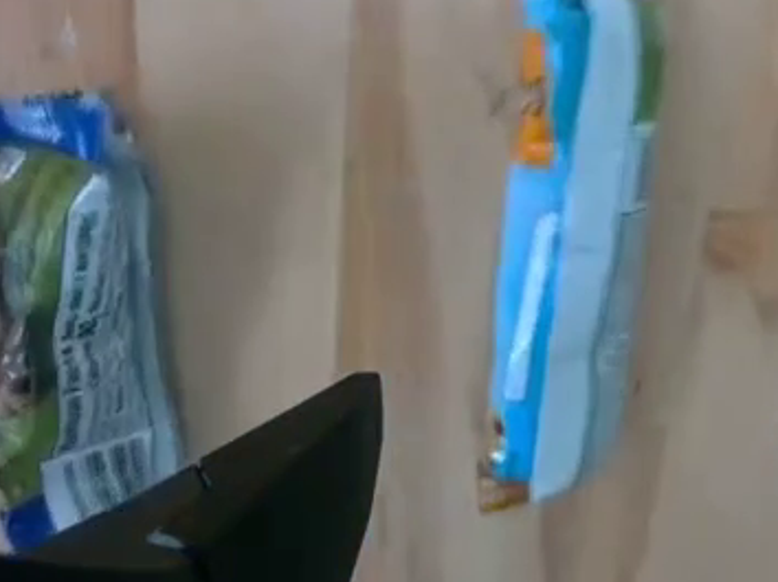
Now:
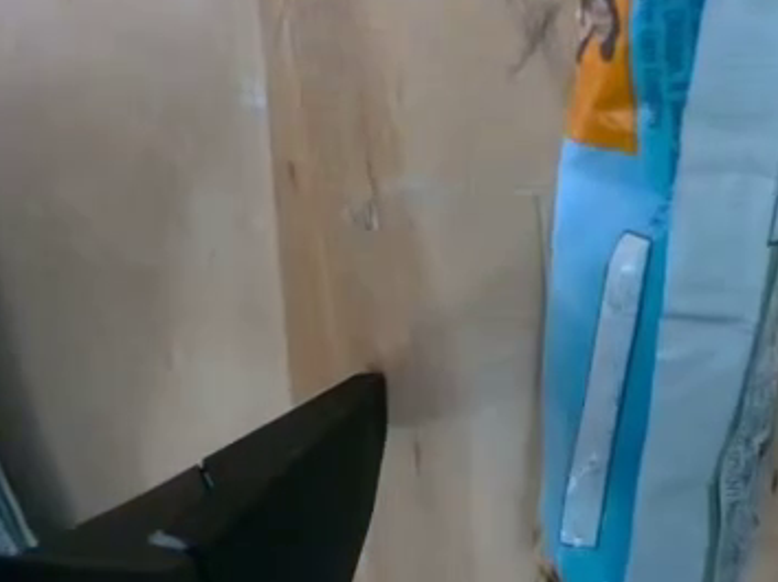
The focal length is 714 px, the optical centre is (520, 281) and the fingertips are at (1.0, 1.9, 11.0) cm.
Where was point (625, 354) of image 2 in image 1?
[542, 280]
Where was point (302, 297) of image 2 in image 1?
[351, 246]
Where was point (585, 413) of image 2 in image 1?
[521, 314]
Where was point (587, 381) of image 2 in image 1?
[521, 290]
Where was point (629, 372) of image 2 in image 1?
[545, 290]
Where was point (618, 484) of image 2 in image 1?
[536, 360]
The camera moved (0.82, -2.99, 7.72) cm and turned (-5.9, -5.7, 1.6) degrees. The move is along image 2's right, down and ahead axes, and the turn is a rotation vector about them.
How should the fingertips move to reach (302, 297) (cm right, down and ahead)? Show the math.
Same point in image 1: (351, 246)
Lens distortion: small
With the camera's turn undone = (351, 246) rotated by (5.9, 5.7, -1.6) degrees = (421, 177)
Parallax in y = 177 − 297 = -120 px
Pixels from centre = 177 − 281 = -104 px
Depth = (focal length × move down − pixels from centre × move ahead) / parallax = (714 × (-2.99) − (-104) × 7.72) / (-120) = (-2134.86 − (-802.88)) / (-120) = -1331.98 / (-120) = 11.1 cm
Right of the camera = (x − centre x) × depth / focal length = (302 − 520) × 11.1 / 714 = -3.4 cm
Down from the camera = (y − centre y) × depth / focal length = (297 − 281) × 11.1 / 714 = 0.2 cm
From the fingertips = (right, down, depth) − fingertips = (-3.4, 0.2, 11.1) − (1.0, 1.9, 11.0) = (-4.4, -1.7, 0.1) cm
If I closed now, would that point be between the fingertips? maybe
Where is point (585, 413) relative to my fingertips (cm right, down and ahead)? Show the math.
Same point in image 1: (521, 314)
Lens distortion: small
With the camera's turn undone = (521, 314) rotated by (5.9, 5.7, -1.6) degrees = (592, 239)
Parallax in y = 239 − 413 = -174 px
Pixels from centre = 239 − 281 = -42 px
Depth = (focal length × move down − pixels from centre × move ahead) / parallax = (714 × (-2.99) − (-42) × 7.72) / (-174) = (-2134.86 − (-324.24)) / (-174) = -1810.62 / (-174) = 10.4 cm
Right of the camera = (x − centre x) × depth / focal length = (585 − 520) × 10.4 / 714 = 0.9 cm
Down from the camera = (y − centre y) × depth / focal length = (413 − 281) × 10.4 / 714 = 1.9 cm
From the fingertips = (right, down, depth) − fingertips = (0.9, 1.9, 10.4) − (1.0, 1.9, 11.0) = (-0.1, 0.0, -0.6) cm
If I closed now, would that point be between the fingertips? yes
